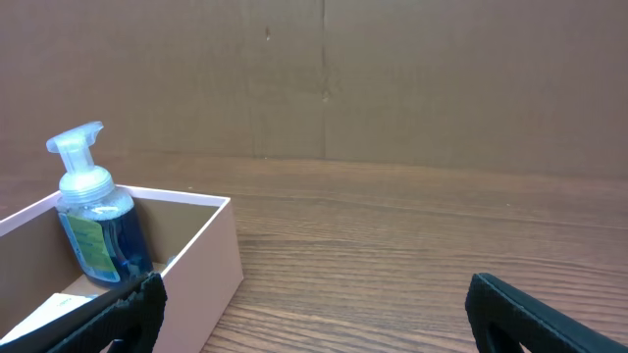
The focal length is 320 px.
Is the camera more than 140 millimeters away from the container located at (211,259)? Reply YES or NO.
YES
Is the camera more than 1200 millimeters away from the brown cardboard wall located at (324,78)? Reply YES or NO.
NO
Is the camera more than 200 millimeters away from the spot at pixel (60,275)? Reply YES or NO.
YES
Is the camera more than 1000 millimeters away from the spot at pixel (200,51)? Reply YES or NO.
NO
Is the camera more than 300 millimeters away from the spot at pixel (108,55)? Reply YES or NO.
YES
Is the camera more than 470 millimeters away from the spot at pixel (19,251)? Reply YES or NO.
NO
